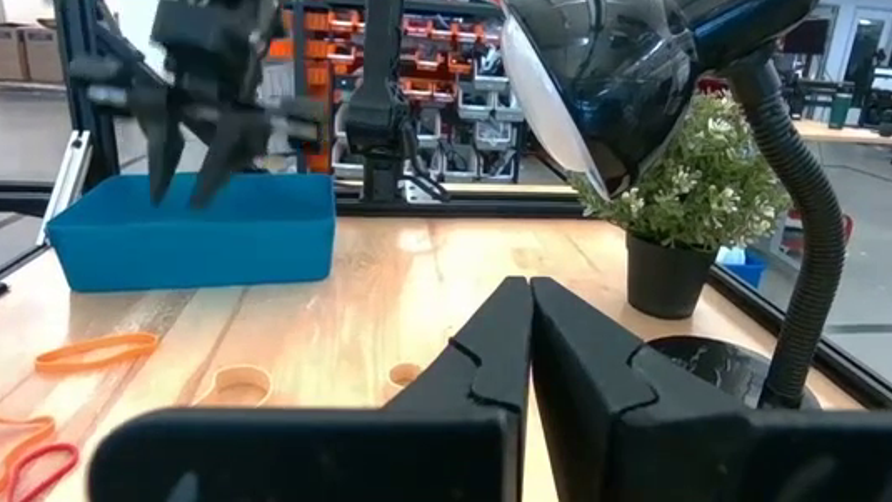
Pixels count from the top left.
- Point to a lamp. Don't guess: give "N/A" if it isn't shown.
- 671,19
